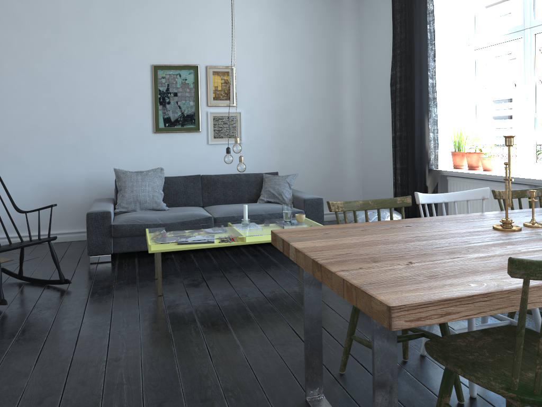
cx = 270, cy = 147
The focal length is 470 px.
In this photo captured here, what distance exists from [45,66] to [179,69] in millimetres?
1484

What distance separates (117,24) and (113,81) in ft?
2.20

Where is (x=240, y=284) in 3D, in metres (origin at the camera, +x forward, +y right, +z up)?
(3.61, -0.24, -1.06)

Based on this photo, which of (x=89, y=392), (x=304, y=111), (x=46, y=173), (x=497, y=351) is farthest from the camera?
(x=304, y=111)

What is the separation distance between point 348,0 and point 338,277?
547cm

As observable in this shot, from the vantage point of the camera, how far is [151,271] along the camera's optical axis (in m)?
4.04

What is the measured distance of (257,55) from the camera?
19.4 ft

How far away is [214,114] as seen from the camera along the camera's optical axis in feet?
18.9

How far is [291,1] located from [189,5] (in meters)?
1.32

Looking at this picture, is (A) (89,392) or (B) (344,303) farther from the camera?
(B) (344,303)

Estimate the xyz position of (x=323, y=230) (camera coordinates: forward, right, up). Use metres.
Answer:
(2.08, 0.23, -0.37)

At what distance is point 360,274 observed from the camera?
1.41 metres

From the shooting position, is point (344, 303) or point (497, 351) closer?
point (497, 351)

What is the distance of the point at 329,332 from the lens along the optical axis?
2.70 metres

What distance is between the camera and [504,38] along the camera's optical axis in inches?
177

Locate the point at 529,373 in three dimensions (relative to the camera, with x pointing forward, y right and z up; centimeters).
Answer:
(134, 74, -65)

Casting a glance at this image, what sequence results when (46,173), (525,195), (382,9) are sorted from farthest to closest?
(382,9)
(46,173)
(525,195)

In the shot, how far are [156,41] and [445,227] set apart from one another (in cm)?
439

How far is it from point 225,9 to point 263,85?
1.04 meters

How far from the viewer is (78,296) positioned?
11.2 ft

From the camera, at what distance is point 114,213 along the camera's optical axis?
16.5 ft

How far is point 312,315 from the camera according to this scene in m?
2.00
